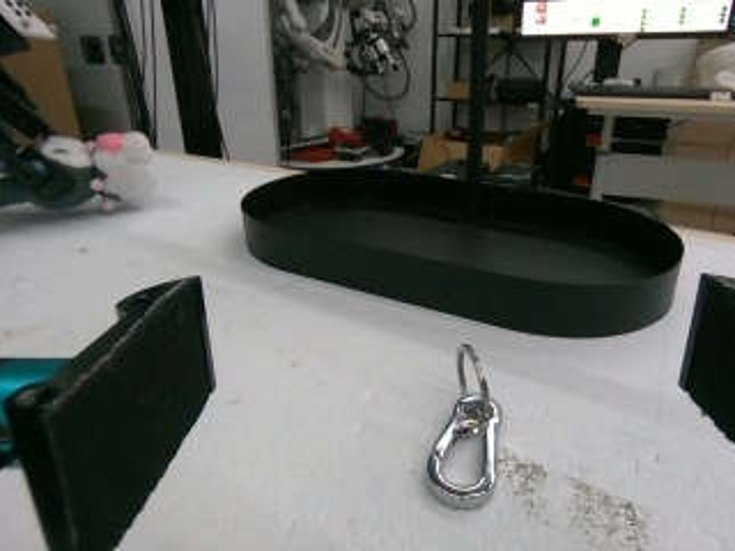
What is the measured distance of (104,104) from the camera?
7.297 ft

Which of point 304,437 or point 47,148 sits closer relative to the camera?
point 304,437

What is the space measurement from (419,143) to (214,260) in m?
3.148

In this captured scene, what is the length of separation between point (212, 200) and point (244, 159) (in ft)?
7.638

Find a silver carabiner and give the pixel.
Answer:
(462, 448)

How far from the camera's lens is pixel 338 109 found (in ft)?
10.563

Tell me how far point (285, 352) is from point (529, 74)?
10.496 ft

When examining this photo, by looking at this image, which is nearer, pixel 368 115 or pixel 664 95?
pixel 664 95

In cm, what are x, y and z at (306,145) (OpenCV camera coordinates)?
(-37.1, -79.8, 309.0)

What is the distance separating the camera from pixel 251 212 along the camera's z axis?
1.244 feet

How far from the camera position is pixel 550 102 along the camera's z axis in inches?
113.10

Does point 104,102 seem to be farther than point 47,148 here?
Yes

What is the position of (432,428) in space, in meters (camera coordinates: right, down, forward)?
(0.025, 0.058, 0.190)

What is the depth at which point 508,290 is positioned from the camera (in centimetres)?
24.3

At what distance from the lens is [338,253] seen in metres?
0.292

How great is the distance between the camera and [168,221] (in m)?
0.419

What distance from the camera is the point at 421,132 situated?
3.507 m

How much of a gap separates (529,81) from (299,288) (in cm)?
292.7
